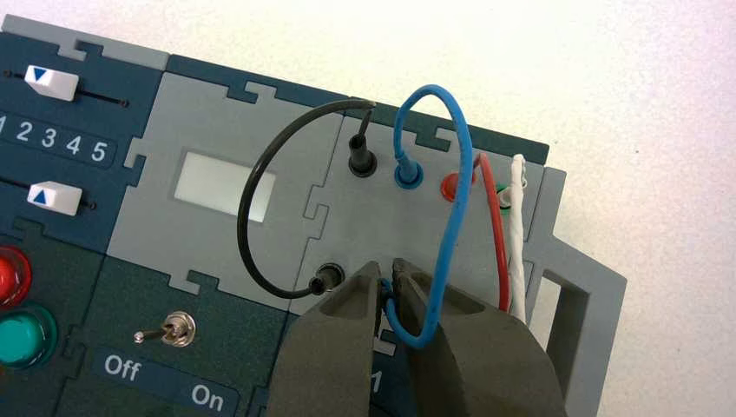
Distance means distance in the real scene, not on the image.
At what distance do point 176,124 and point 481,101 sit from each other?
0.198m

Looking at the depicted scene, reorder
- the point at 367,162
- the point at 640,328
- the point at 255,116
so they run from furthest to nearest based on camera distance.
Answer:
the point at 640,328, the point at 255,116, the point at 367,162

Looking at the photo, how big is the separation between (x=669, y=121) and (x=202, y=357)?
326 millimetres

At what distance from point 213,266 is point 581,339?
0.174 m

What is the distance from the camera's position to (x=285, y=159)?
0.182 meters

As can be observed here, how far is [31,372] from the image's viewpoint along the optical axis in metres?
0.184

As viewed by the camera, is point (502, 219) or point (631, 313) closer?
point (502, 219)

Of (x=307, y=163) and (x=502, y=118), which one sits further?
(x=502, y=118)

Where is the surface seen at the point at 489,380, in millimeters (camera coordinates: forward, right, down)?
(70, 24, 32)

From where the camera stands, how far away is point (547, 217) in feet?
0.556

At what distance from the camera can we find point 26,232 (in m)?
0.190

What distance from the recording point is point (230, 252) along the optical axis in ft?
0.593

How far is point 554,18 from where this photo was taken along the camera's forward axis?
263mm

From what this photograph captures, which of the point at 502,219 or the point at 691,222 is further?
the point at 691,222

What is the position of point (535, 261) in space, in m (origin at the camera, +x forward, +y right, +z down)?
(0.168, 0.079, 0.023)

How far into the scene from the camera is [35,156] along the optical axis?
0.633 ft

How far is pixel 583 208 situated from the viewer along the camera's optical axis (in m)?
0.251

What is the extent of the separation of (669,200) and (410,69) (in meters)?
0.199

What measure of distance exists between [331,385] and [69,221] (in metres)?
0.190

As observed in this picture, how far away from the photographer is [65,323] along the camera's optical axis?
0.184m

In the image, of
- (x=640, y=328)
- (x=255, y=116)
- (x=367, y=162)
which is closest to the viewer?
(x=367, y=162)

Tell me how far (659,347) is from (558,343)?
12.1 centimetres

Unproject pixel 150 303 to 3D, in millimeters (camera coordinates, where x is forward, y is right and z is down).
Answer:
(182, -105, 46)
